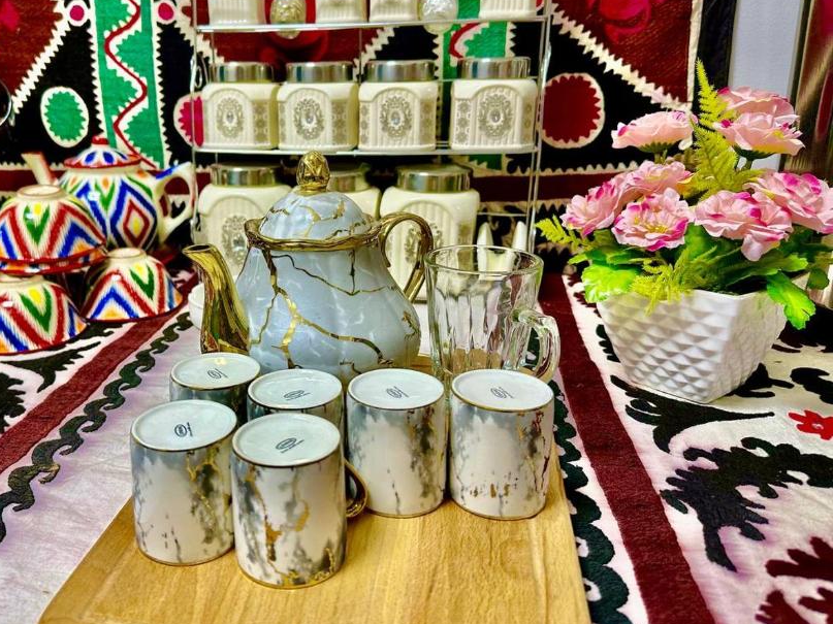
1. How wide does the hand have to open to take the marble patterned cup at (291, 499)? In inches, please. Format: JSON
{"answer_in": 3}
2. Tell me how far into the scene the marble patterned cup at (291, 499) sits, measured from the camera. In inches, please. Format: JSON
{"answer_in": 20}
